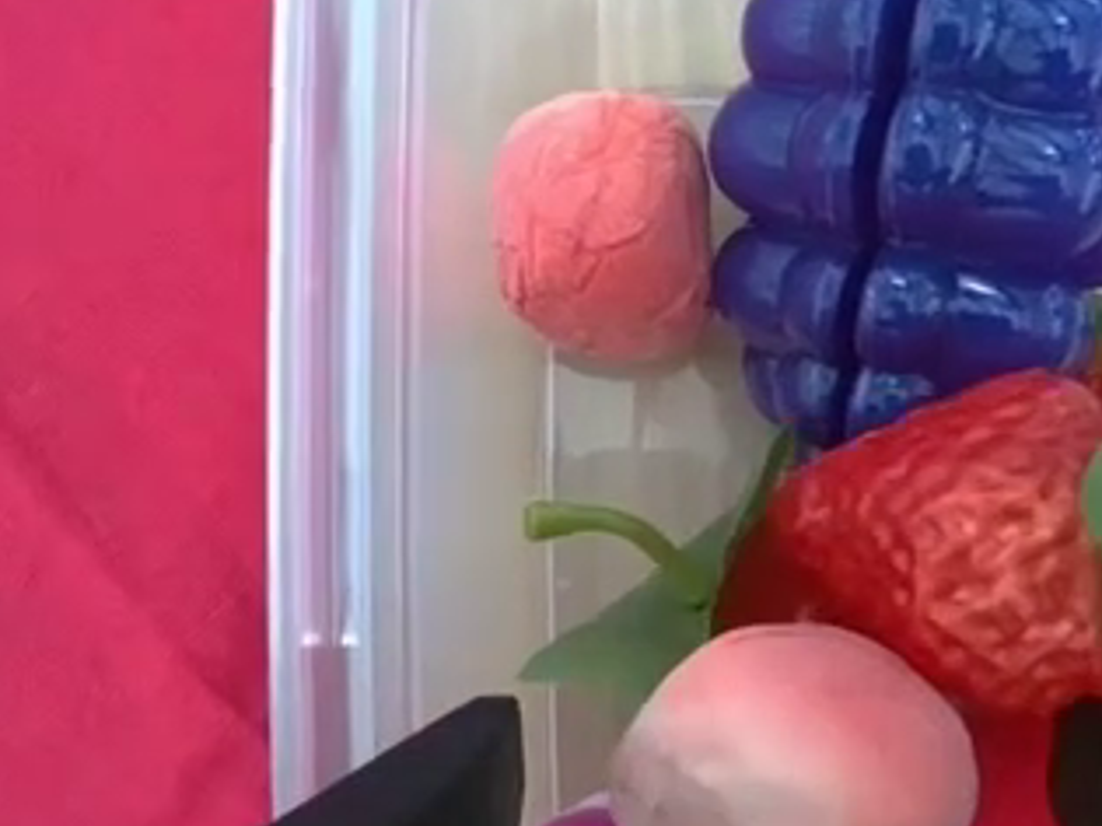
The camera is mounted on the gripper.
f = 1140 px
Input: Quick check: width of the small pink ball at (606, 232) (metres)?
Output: 0.024 m.
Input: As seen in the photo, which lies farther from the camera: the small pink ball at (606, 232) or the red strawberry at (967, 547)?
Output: The small pink ball.
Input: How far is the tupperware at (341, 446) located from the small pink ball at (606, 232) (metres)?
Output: 0.045 m.
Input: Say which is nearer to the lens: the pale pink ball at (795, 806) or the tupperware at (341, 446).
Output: The pale pink ball.
